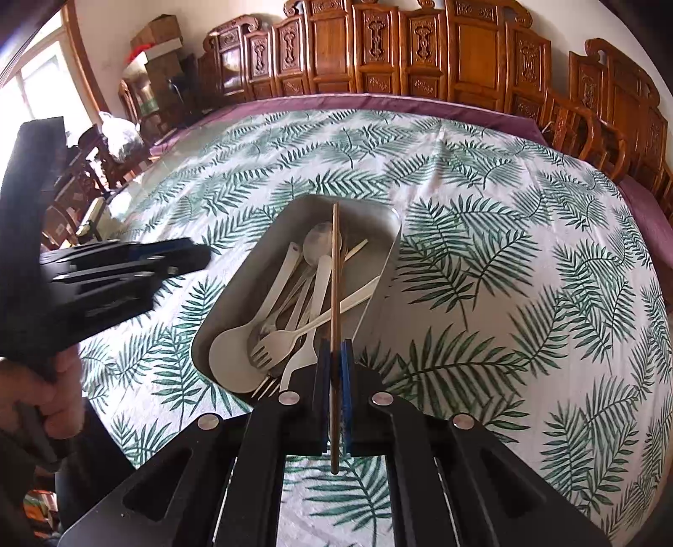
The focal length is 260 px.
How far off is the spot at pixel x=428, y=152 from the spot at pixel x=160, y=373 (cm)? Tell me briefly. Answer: Just about 52.0 centimetres.
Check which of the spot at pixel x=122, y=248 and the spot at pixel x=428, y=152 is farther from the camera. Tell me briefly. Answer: The spot at pixel x=428, y=152 is further away.
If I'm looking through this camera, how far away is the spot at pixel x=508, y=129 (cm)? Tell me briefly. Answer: Roughly 67.6 centimetres.
